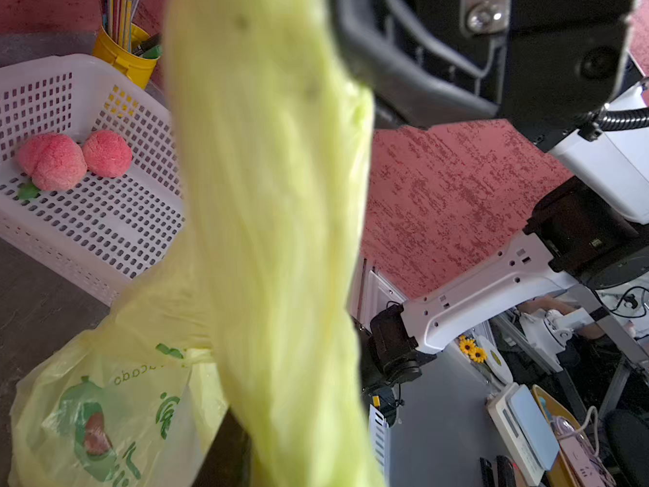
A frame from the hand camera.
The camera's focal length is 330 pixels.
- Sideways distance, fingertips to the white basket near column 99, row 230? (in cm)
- Left by 23.6 cm.
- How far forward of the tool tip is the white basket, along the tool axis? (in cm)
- 29.9 cm.
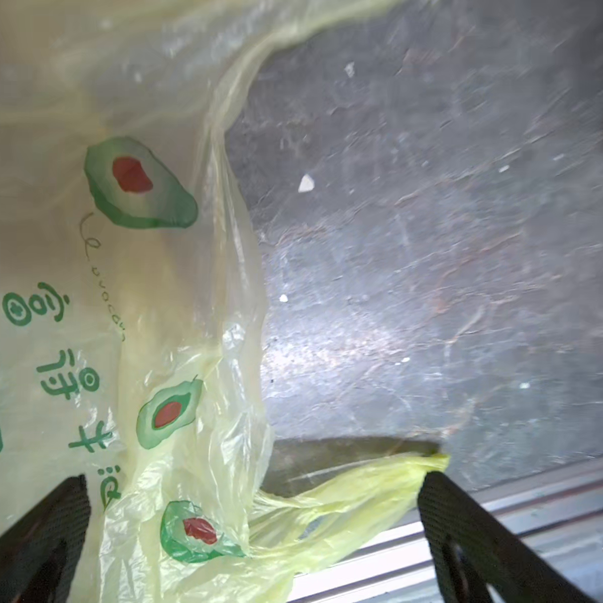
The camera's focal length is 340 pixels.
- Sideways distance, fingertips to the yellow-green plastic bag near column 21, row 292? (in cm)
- Left by 11.3 cm.
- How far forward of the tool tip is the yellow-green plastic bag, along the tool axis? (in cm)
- 8.6 cm.
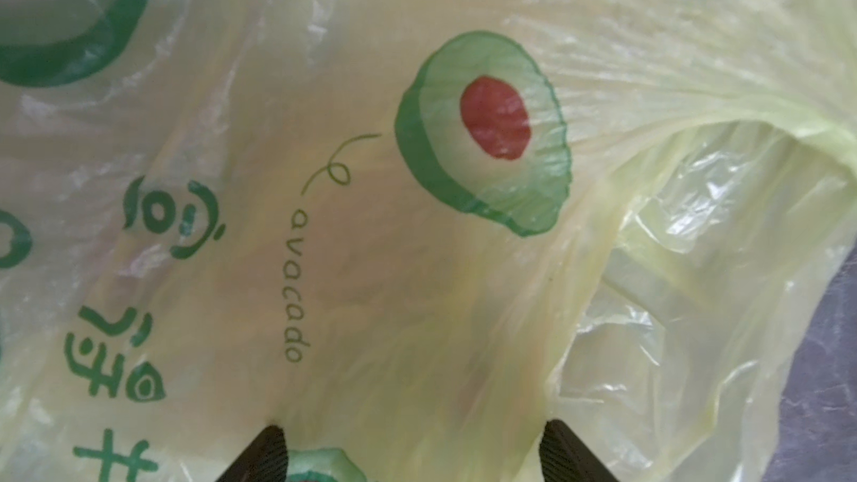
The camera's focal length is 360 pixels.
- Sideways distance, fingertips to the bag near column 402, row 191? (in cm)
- Left by 0.3 cm.
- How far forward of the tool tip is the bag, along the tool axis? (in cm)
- 1.1 cm.
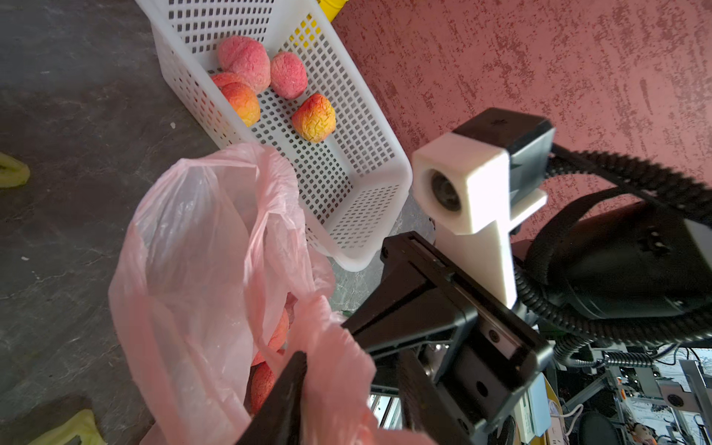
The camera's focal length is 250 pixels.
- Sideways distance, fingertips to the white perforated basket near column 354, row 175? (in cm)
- Right by 0.3 cm.
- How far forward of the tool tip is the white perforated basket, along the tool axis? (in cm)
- 41.1 cm.
